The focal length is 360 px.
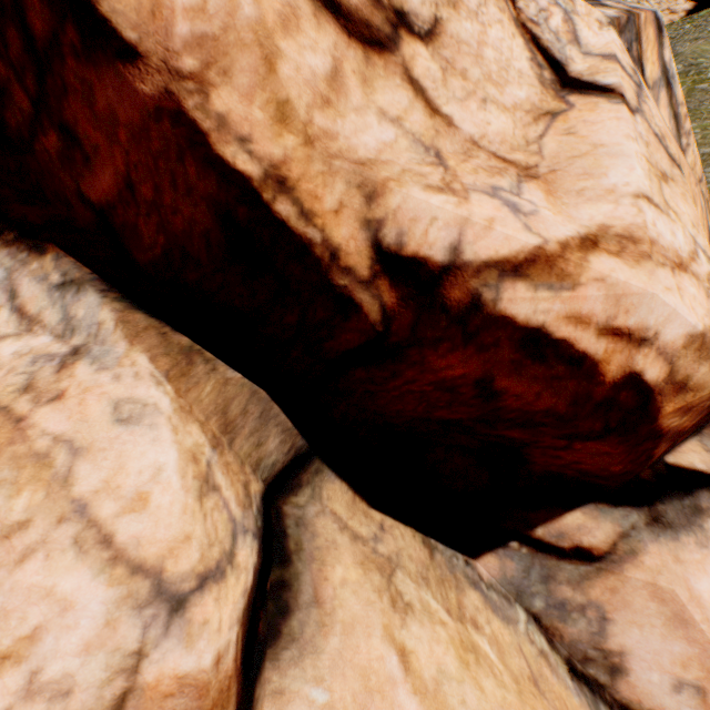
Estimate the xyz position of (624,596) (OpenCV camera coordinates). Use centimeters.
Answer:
(324, 290, 427)

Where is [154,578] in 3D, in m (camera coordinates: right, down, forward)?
(-1.36, 1.52, 2.41)

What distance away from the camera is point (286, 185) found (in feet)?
10.8

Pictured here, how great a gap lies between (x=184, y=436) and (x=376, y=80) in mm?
4186

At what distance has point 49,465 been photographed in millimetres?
2658

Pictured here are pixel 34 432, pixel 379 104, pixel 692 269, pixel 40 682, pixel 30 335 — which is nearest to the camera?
pixel 40 682

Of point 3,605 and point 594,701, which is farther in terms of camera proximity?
point 594,701

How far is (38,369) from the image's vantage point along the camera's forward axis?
3.16m

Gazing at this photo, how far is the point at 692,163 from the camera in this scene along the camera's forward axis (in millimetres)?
9039

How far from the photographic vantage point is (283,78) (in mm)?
3145

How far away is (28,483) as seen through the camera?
2.55m

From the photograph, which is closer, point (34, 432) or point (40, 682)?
point (40, 682)

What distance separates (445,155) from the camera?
13.4 feet

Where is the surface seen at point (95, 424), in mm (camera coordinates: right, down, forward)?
(-2139, 573, 2932)

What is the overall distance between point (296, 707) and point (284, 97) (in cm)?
521

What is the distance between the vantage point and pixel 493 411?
4074 mm

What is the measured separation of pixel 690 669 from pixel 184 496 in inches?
223

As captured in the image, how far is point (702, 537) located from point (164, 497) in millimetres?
6000

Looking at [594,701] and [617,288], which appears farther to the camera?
[594,701]

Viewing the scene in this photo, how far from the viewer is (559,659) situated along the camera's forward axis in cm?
432

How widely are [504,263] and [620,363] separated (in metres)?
1.58

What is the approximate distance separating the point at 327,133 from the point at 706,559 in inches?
251

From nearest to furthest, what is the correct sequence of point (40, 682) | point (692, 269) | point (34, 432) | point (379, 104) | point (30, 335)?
1. point (40, 682)
2. point (34, 432)
3. point (30, 335)
4. point (379, 104)
5. point (692, 269)
